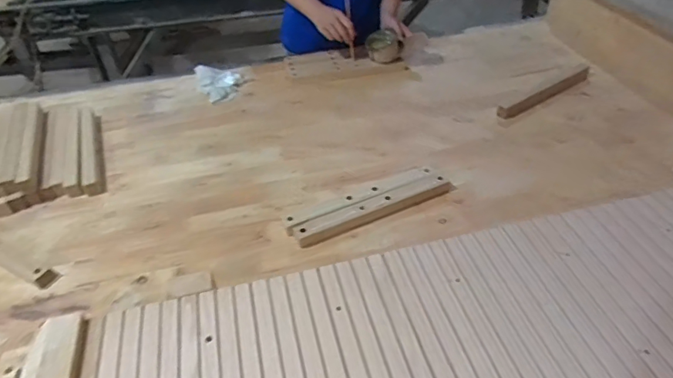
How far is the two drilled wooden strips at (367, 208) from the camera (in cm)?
87.7
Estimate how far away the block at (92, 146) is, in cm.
105.4
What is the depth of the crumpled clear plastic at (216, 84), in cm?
124.0
